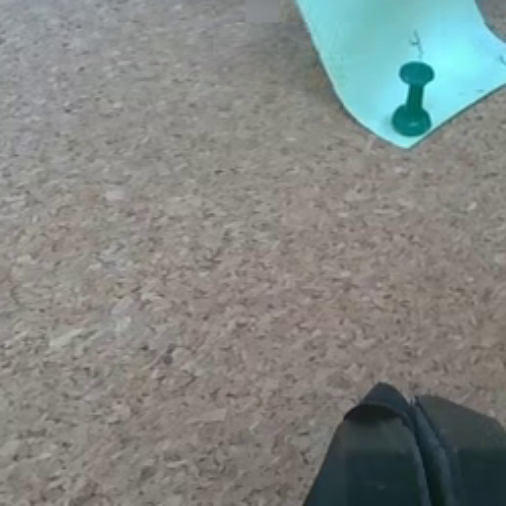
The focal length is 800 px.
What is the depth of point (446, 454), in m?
0.082
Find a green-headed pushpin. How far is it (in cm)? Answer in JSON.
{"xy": [413, 122], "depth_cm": 15.9}
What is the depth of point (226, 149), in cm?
15.6
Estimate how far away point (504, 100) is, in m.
0.170
